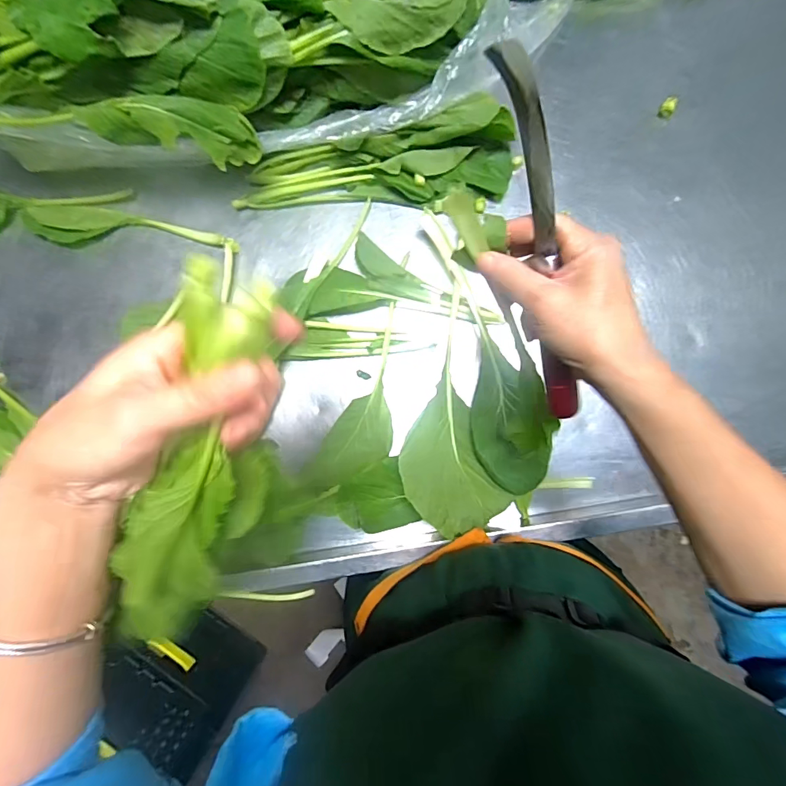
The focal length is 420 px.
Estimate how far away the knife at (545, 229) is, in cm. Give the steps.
Edges: (507, 40), (573, 415)
Physical size across the line of sight ≈ 24.3 cm
Size in pixels = √((573 − 507)² + (415 − 40)²) = 381 px
Distance from the camera = focal length × physical size ÷ size in pixels = 420 × 24.3 ÷ 381 = 26.8 cm
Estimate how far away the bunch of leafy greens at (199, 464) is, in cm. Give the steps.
Edges: (256, 279), (162, 642)
Physical size across the line of sight ≈ 21.5 cm
Size in pixels = √((256 − 162)² + (642 − 279)²) = 375 px
Distance from the camera = focal length × physical size ÷ size in pixels = 420 × 21.5 ÷ 375 = 24.1 cm
